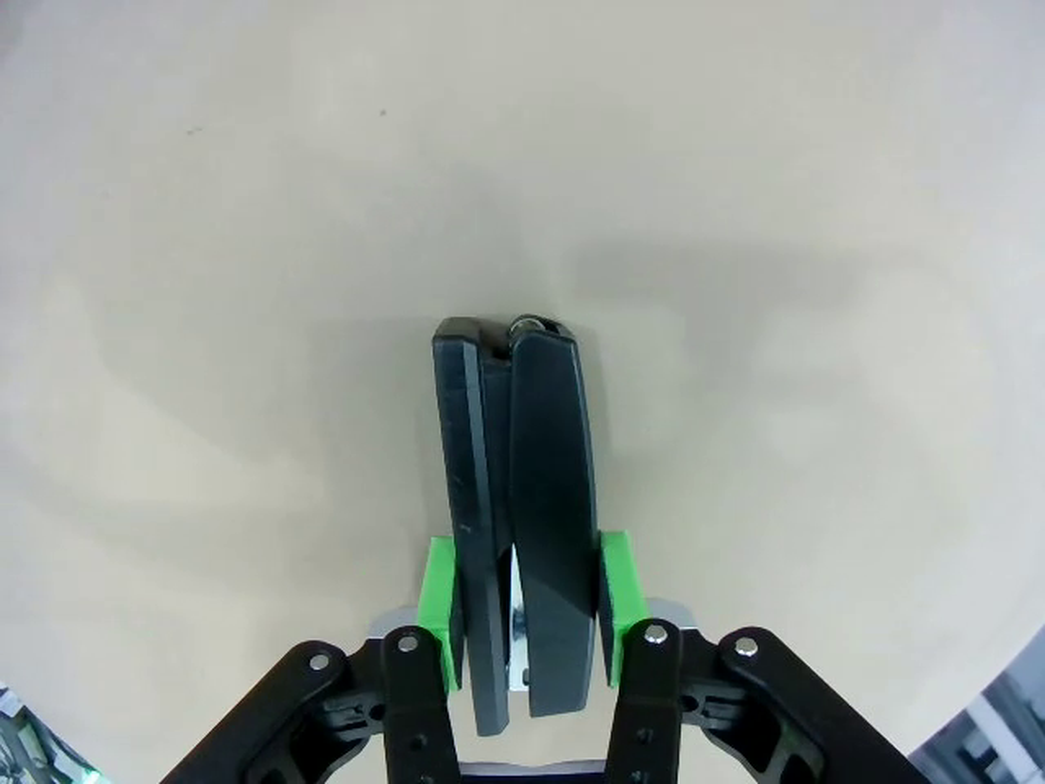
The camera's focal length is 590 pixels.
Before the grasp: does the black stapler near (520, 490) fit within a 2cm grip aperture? Nope.
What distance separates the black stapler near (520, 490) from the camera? 0.131m.
